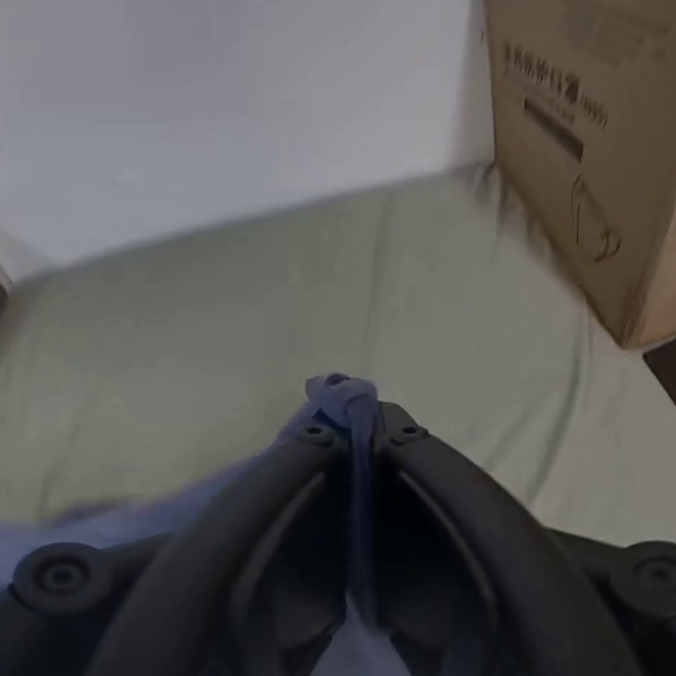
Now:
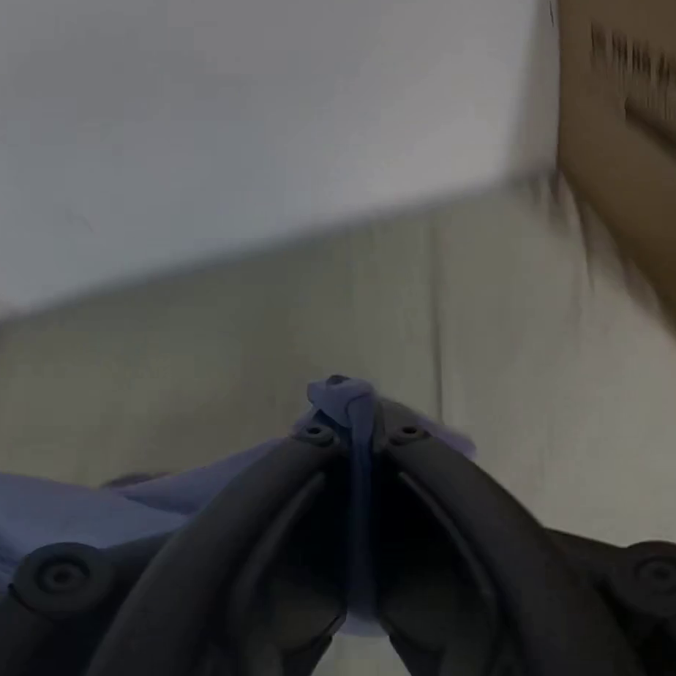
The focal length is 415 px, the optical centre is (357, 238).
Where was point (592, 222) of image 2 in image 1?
[509, 199]
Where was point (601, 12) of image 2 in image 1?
[506, 41]
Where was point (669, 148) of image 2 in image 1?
[546, 133]
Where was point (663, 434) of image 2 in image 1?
[534, 331]
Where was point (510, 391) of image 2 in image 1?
[421, 298]
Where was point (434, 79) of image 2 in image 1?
[392, 94]
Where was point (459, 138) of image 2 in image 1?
[412, 138]
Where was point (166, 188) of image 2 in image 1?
[197, 167]
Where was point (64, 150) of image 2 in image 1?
[123, 134]
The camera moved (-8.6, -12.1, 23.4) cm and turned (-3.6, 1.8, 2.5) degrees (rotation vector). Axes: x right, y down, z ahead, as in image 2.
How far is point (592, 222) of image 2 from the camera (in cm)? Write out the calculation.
Match in image 1: (509, 199)
Lens distortion: too large to triangulate
Depth by eye ~ 58.5 cm
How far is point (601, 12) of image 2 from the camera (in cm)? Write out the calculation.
Match in image 1: (506, 41)
Lens distortion: too large to triangulate
Depth by eye ~ 44.2 cm
